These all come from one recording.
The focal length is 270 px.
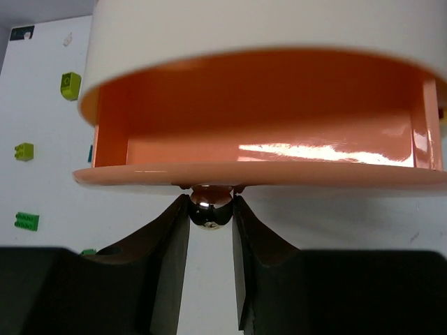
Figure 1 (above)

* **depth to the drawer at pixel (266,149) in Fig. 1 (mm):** 152
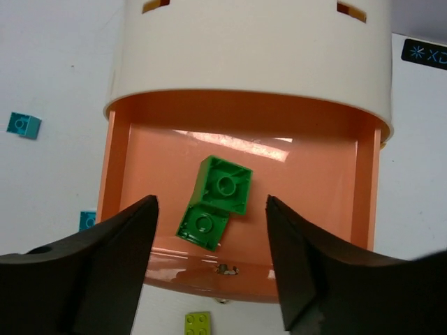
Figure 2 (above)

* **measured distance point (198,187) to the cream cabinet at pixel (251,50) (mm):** 100
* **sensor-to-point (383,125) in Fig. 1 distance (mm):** 128
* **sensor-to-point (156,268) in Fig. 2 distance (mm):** 183
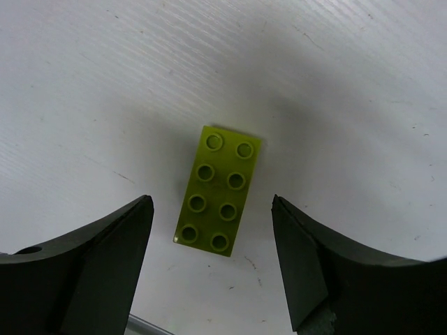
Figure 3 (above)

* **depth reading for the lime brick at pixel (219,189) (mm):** 140
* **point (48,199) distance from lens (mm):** 209
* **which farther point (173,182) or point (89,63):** point (173,182)
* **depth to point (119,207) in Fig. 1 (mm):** 450
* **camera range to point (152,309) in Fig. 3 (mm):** 266
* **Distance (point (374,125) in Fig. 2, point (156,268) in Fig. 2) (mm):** 175
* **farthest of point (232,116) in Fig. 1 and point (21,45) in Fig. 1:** point (21,45) in Fig. 1
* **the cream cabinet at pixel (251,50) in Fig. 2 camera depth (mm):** 141
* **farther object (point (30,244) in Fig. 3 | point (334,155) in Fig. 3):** point (30,244) in Fig. 3
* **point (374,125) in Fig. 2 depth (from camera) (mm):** 181
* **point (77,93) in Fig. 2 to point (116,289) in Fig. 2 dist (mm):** 413
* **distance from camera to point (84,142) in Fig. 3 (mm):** 176
